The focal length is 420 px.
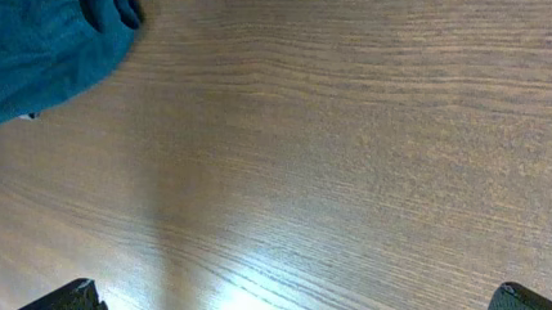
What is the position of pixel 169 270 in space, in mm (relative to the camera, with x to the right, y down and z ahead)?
(-103, 112, 412)

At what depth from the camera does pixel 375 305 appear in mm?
282

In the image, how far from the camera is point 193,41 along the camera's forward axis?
0.37 metres

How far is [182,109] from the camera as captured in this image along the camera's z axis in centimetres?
38.4

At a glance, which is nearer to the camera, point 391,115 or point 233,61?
point 391,115

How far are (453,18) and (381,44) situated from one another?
0.151 feet

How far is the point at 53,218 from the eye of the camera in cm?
54.4

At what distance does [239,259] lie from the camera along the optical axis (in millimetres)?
354

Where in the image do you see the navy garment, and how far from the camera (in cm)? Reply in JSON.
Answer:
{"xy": [3, 23], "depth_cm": 41.2}

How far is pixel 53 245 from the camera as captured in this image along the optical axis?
54.9 centimetres

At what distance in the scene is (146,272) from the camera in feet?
1.42

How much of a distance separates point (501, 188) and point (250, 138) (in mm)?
186

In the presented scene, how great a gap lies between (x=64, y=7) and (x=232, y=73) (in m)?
0.21

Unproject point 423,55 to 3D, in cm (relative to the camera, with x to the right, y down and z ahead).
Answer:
(9.1, -6.1, 25.0)

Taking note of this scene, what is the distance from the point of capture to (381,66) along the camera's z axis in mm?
266

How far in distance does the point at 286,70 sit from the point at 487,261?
186mm

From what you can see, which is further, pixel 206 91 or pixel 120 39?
pixel 120 39

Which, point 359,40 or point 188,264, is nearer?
point 359,40
